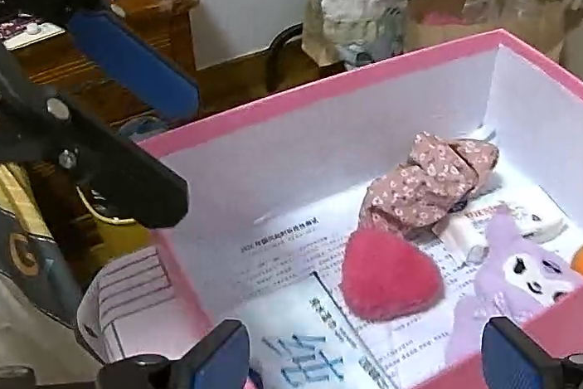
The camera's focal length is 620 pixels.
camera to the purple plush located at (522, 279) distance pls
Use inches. approximately 14 inches
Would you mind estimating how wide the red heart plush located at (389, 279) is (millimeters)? approximately 59 millimeters
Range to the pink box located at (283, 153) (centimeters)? approximately 39 centimeters
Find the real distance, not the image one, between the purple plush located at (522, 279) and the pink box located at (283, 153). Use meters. approximately 0.17 meters
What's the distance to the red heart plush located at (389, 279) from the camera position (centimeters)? approximately 36 centimeters
